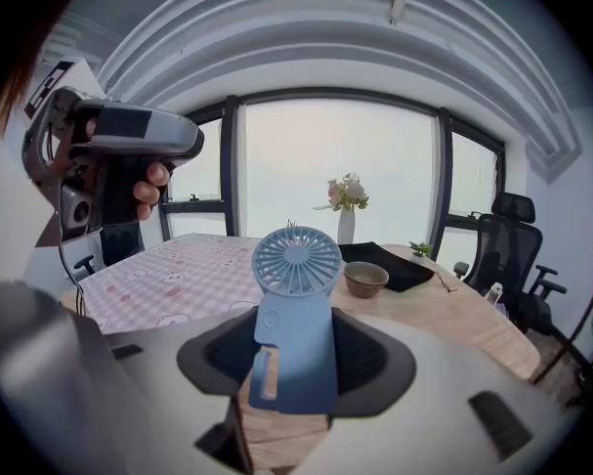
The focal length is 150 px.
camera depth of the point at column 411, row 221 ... 102.0 centimeters
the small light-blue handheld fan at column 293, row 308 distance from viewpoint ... 8.9 centimeters
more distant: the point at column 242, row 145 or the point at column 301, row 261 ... The point at column 242, row 145
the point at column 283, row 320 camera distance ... 8.4 centimeters
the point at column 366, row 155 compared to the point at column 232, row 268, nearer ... The point at column 232, row 268
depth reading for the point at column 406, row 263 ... 48.8 centimeters
